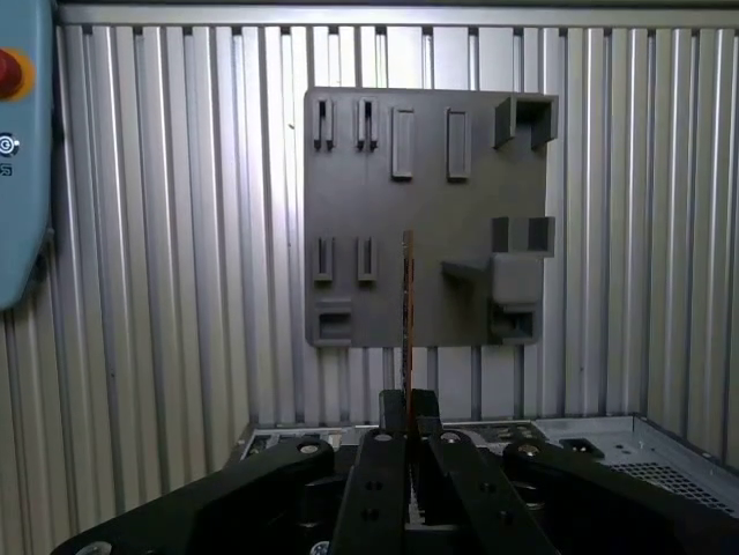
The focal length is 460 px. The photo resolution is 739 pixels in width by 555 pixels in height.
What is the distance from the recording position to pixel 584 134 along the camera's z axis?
0.397 metres

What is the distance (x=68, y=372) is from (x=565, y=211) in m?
0.452

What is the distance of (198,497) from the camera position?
0.281ft

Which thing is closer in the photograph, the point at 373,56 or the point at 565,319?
the point at 373,56

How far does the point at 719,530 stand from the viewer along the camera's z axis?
73 millimetres

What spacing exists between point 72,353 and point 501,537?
417 mm

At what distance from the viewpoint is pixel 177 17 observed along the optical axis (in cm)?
37.0

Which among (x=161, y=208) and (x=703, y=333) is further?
(x=703, y=333)

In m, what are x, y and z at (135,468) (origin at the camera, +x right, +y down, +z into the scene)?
(-0.205, 0.162, 0.394)

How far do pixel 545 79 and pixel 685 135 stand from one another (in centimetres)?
13.7

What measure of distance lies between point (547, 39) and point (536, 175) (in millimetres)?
117

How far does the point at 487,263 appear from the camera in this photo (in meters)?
0.266

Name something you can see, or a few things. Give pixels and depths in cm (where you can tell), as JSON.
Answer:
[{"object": "grey tray", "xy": [427, 174], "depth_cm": 38.3}, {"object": "pendant", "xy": [23, 150], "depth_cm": 33.0}, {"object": "ram stick", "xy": [407, 312]}]

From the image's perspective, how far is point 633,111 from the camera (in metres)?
0.398

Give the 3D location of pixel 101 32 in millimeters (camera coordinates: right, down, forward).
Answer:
(-219, -202, 366)

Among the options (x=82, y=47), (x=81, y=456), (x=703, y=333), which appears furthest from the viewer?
(x=703, y=333)

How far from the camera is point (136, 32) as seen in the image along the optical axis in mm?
374

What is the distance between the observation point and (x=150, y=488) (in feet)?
1.301
